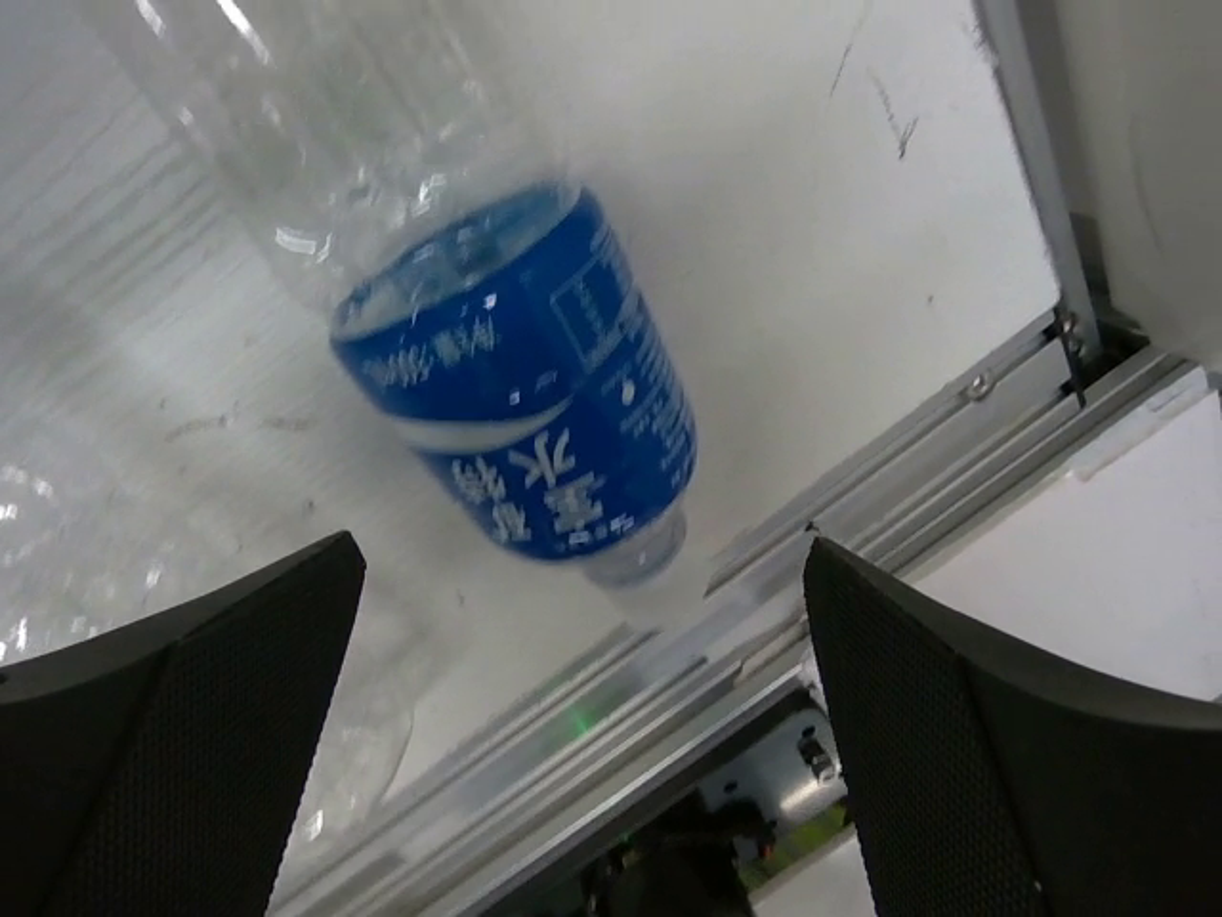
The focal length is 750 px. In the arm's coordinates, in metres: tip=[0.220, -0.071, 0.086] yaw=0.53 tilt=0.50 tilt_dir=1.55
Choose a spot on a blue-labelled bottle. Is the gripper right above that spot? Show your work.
Blue-labelled bottle: pixel (401, 190)
Spot straight below the gripper: (563, 514)
Error right in the picture ≈ -0.026 m
Error up in the picture ≈ 0.061 m
Picture right, in the arm's axes = (cos(yaw), sin(yaw)) = (cos(0.53), sin(0.53)) = (0.863, 0.506)
Picture up, in the arm's axes = (-sin(yaw), cos(yaw)) = (-0.506, 0.863)
Move = error right × picture right + error up × picture up = -0.026 × (0.863, 0.506) + 0.061 × (-0.506, 0.863) = (-0.053, 0.039) m
Target = tip + move = (0.220, -0.071) + (-0.053, 0.039) = (0.167, -0.032) m
Length of the move = √((-0.053)² + 0.039²) = 0.066 m
Lined up (within 0.02 m)? 0.066 ≥ 0.02, so no
